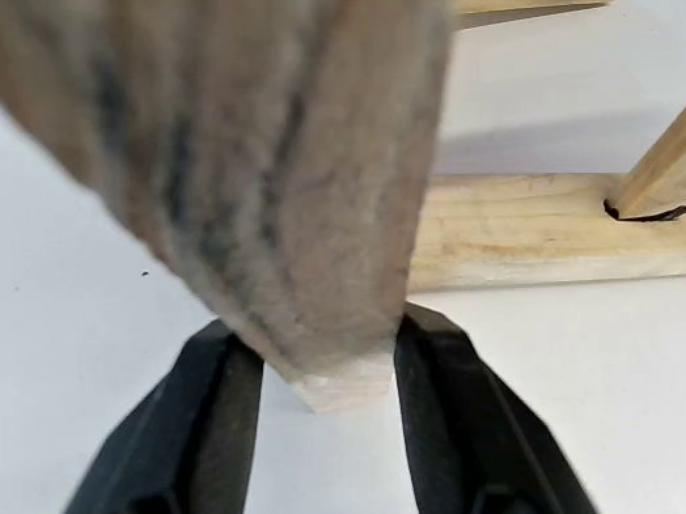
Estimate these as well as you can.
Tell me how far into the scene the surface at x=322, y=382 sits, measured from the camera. About 10 cm from the camera.
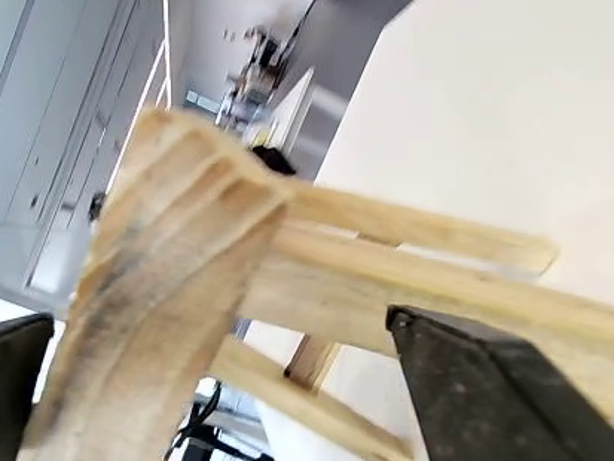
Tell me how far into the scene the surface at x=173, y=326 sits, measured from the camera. About 9 cm from the camera.
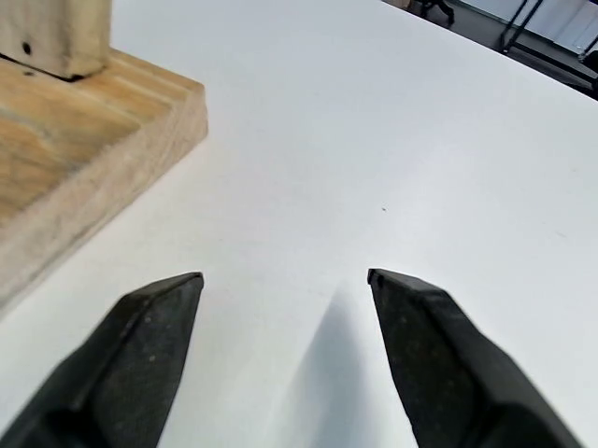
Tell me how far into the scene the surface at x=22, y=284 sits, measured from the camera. About 9 cm from the camera.
